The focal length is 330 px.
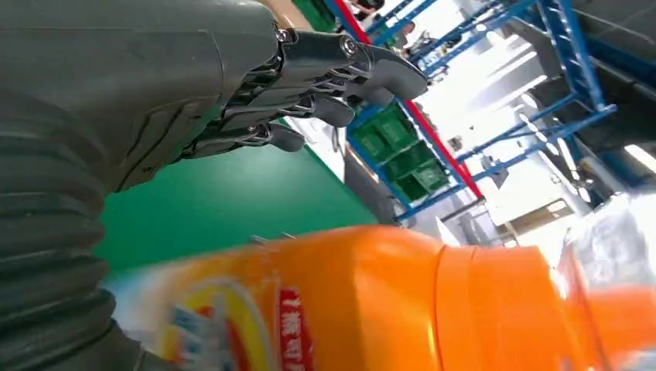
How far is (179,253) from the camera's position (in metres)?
0.38

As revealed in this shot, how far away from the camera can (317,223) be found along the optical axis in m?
0.67

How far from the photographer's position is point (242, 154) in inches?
23.25

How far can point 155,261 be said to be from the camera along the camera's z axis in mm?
348

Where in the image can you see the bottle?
(372, 302)

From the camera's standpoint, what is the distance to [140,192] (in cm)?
38.0
